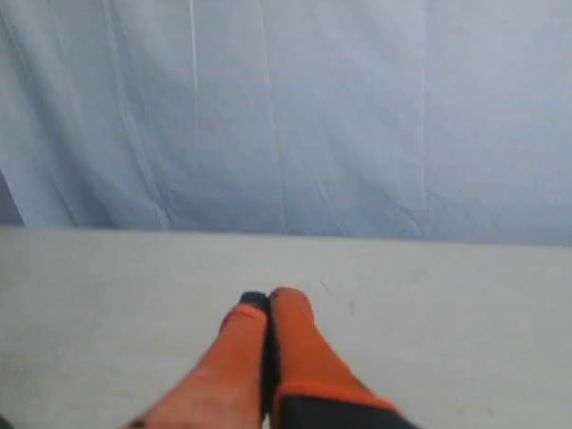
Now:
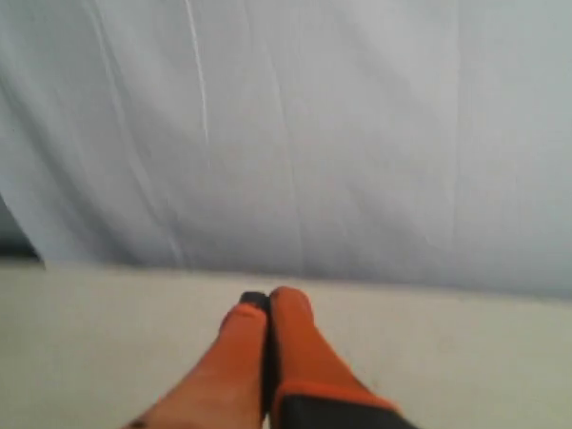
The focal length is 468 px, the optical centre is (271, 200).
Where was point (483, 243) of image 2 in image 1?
[452, 194]
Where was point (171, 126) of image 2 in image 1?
[165, 83]
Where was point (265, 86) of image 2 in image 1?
[253, 40]
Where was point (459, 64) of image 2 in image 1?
[425, 14]
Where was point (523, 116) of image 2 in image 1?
[483, 63]
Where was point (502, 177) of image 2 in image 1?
[466, 125]
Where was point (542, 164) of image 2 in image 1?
[501, 110]
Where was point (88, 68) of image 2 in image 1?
[93, 28]
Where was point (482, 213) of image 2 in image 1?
[449, 163]
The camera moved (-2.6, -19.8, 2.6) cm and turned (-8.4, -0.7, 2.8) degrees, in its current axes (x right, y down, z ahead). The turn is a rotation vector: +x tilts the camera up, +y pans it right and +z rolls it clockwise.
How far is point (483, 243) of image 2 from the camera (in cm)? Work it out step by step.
Match in image 1: (452, 194)
Lens distortion: small
With the camera's turn undone = (452, 194) rotated by (8.4, 0.7, -2.8) degrees = (459, 115)
Parallax in y = 115 - 243 = -128 px
Pixels from centre = 115 - 200 = -85 px
Depth = (focal length · move down - pixels from centre · move ahead) / parallax = (468 · (-19.8) - (-85) · 2.6) / (-128) = (-9266.4 - (-221)) / (-128) = -9045.4 / (-128) = 70.7 cm
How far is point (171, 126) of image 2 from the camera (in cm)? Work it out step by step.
Match in image 1: (165, 83)
Lens distortion: small
With the camera's turn undone = (165, 83) rotated by (8.4, 0.7, -2.8) degrees = (158, 13)
Parallax in y = 13 - 126 = -113 px
Pixels from centre = 13 - 200 = -187 px
Depth = (focal length · move down - pixels from centre · move ahead) / parallax = (468 · (-19.8) - (-187) · 2.6) / (-113) = (-9266.4 - (-486.2)) / (-113) = -8780.2 / (-113) = 77.7 cm
